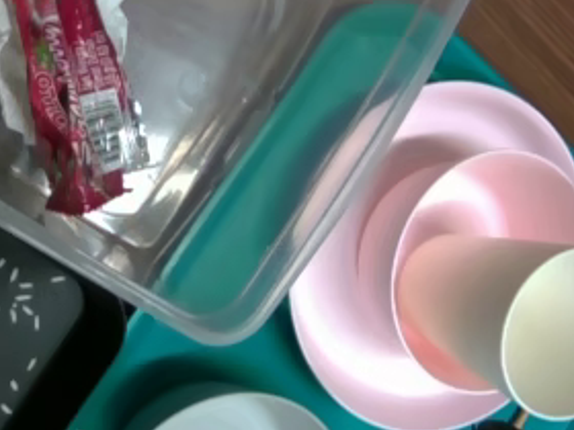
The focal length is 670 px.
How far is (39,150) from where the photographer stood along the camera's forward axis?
24.7 centimetres

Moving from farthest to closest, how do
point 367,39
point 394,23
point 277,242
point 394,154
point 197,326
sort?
point 394,154, point 367,39, point 394,23, point 277,242, point 197,326

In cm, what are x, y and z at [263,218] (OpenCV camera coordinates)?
(-1.1, 0.1, 29.3)

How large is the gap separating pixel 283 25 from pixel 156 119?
3.08 inches

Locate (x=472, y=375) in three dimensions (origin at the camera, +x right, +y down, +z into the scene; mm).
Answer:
(87, 78, 347)

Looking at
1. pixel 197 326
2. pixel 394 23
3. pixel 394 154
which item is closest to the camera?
pixel 197 326

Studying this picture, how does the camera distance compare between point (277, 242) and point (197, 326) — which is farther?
point (277, 242)

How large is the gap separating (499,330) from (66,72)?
0.663 ft

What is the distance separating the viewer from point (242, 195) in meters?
0.314

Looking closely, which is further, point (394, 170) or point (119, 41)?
point (394, 170)

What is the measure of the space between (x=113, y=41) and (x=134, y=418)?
0.181 meters

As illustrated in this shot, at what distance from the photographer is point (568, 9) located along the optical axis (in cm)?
41.7

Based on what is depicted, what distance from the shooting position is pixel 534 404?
0.311 metres

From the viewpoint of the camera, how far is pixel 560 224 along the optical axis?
1.302 ft

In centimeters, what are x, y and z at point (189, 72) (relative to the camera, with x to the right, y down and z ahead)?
(-4.6, -6.7, 31.2)

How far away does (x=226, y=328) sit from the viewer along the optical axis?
0.224 m

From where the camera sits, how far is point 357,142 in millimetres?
246

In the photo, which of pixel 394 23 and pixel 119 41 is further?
pixel 394 23

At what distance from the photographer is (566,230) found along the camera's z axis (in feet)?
1.305

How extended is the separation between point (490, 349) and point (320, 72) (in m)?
0.143

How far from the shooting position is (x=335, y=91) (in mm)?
315

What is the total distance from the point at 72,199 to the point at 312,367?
6.28 inches

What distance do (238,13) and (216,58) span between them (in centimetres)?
2.4
